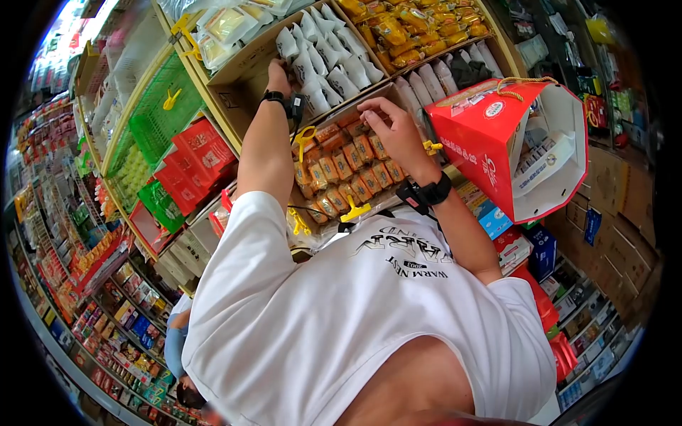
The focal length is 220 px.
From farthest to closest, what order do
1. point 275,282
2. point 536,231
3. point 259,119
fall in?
point 536,231
point 259,119
point 275,282

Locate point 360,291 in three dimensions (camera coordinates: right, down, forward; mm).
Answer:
(26, 101, 225)

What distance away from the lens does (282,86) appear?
45.1cm

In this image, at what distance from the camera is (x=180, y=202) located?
56.8 cm

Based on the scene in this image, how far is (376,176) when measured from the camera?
61.4 cm

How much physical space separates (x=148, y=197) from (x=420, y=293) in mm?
826

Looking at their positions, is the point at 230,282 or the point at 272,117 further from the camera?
the point at 272,117

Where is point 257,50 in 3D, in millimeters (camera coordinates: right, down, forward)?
(-215, -406, 462)

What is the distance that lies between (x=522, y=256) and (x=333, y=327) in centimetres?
147.6

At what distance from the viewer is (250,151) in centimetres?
30.0

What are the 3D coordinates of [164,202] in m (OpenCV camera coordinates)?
(-0.616, 0.010, 0.599)

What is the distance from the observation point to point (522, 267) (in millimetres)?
1060

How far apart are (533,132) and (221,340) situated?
555 millimetres

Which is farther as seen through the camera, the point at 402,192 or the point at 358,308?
the point at 402,192

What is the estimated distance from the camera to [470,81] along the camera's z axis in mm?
472

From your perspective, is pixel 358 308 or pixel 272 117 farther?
pixel 272 117

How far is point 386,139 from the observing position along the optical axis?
1.087ft

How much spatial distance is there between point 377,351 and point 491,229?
128.4 cm

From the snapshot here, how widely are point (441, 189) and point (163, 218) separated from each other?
0.803 metres

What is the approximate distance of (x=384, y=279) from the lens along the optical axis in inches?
9.36

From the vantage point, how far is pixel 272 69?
43.8 cm

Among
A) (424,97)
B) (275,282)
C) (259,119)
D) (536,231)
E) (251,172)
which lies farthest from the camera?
(536,231)

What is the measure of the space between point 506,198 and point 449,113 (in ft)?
0.739
